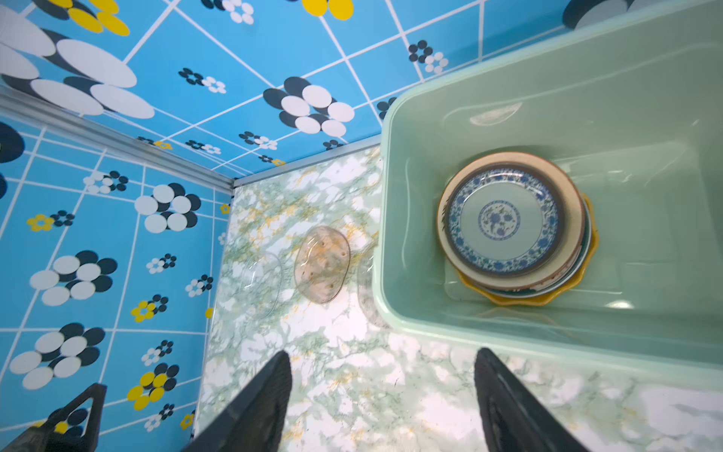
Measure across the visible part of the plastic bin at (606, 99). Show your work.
True size ≈ 25.3 cm
Opposite edges: (548, 40), (548, 358)
Apparent size = 358 - 40 = 318 px
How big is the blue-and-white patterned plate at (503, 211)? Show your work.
True size ≈ 13.7 cm
Opposite edges: (492, 169), (513, 274)
Apparent size = √((513 - 492)² + (274 - 169)²) = 107 px
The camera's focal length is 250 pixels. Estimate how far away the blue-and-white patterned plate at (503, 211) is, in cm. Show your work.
Depth = focal length · true size / apparent size = 250 · 13.7 / 107 = 32.0 cm
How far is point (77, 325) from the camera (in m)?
0.514
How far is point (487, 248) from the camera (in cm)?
34.7
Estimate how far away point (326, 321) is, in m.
0.493
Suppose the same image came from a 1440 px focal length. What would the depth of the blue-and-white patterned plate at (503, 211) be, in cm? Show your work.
Depth = focal length · true size / apparent size = 1440 · 13.7 / 107 = 184.4 cm
